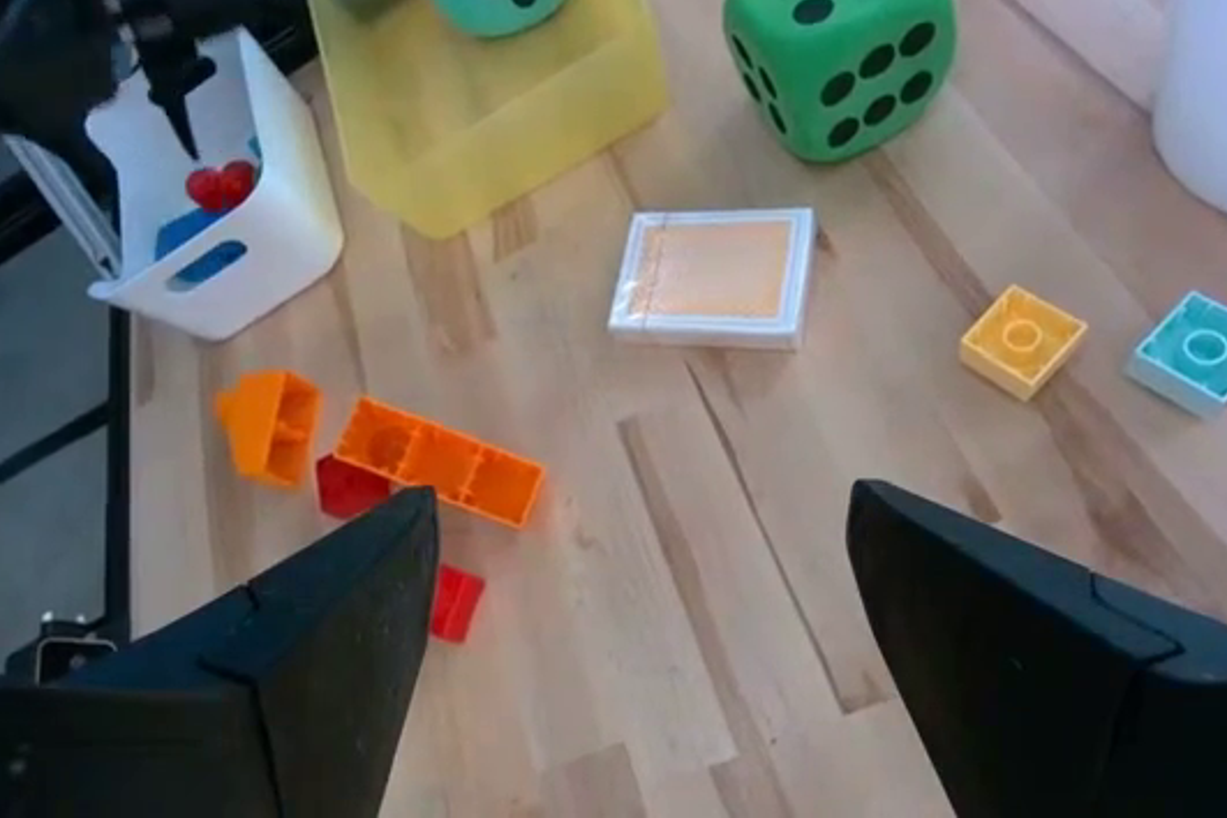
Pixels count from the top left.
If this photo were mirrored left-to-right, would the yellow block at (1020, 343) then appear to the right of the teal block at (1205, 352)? yes
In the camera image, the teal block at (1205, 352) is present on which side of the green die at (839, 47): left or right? right
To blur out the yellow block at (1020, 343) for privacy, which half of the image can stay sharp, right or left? left
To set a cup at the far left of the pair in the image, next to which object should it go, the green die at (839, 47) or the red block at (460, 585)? the red block
